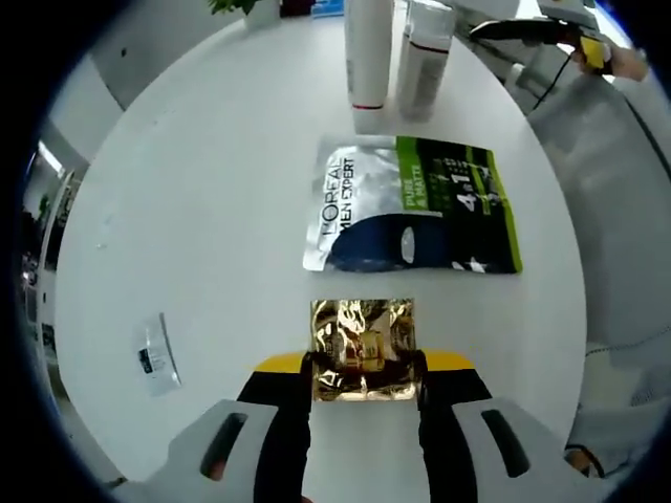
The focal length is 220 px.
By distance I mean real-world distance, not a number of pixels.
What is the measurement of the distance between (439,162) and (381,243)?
86mm

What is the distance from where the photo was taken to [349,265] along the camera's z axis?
136mm

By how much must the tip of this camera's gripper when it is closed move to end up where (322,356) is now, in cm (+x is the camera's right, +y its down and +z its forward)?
(-1.8, 0.9, -0.2)

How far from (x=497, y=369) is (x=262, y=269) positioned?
0.18 meters

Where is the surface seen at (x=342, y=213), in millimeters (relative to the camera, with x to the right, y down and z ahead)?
(-10, -30, 146)

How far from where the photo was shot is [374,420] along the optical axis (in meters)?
0.11

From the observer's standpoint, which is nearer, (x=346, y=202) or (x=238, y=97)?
(x=346, y=202)

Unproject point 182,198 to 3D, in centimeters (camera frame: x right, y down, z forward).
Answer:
(-16.6, -5.7, 15.8)

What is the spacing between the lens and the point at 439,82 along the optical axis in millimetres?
132

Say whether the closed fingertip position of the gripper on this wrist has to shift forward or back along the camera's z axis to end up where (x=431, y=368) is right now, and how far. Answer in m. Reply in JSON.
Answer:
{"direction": "back", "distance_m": 0.044}

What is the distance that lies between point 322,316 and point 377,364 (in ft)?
0.14

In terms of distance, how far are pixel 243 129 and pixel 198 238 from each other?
0.403 feet

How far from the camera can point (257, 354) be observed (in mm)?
122

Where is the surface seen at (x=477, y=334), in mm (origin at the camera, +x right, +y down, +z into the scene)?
(79, 51, 125)

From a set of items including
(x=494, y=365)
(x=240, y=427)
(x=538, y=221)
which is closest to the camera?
(x=240, y=427)

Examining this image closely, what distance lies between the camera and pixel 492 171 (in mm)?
160

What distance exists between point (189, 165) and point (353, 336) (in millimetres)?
233

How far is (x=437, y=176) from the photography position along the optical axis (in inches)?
6.03

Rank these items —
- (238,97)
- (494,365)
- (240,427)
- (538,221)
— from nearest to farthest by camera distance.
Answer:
(240,427), (494,365), (538,221), (238,97)

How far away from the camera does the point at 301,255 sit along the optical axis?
5.53 inches

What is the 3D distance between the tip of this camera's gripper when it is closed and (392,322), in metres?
0.03

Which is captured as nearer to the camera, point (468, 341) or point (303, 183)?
point (468, 341)

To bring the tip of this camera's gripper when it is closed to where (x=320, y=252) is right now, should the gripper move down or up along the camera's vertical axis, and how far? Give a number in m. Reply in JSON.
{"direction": "up", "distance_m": 0.054}

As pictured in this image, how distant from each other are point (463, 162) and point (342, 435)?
0.731ft

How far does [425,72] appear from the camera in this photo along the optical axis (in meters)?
0.12

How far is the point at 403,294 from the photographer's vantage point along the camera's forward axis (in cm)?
13.3

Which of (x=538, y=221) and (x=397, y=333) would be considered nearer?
(x=397, y=333)
